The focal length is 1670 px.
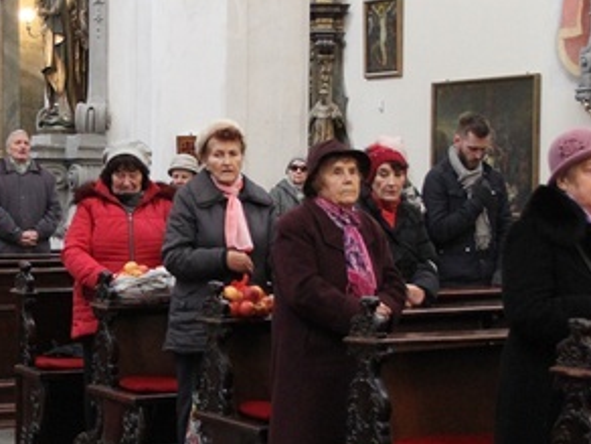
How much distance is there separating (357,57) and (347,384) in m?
13.3

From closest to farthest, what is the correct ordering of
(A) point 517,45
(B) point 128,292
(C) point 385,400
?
(C) point 385,400 → (B) point 128,292 → (A) point 517,45

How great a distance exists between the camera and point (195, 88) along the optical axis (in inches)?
363

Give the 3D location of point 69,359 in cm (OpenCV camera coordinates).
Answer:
(-109, 67, 801)

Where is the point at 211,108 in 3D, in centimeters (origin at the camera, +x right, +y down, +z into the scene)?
(-46, -62, 918)

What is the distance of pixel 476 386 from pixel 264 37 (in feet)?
12.3

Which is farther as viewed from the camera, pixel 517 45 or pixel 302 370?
pixel 517 45

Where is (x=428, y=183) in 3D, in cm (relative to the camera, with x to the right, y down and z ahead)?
(71, -21, 903)

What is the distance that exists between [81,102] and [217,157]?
3.73m

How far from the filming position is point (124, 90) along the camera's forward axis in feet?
31.7

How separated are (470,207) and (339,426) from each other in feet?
10.4

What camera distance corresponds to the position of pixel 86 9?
9841mm

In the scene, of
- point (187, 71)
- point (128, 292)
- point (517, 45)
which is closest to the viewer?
point (128, 292)

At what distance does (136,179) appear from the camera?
7.54 m

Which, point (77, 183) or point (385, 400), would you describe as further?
point (77, 183)

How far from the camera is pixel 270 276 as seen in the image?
686cm

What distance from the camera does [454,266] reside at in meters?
9.03

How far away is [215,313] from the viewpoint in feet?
21.0

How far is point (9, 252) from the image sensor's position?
1069 centimetres

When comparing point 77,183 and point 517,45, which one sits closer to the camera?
point 77,183

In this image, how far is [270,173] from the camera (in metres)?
9.33

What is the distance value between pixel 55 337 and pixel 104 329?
1.02 m

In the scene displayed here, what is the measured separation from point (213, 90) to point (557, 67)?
7718 millimetres
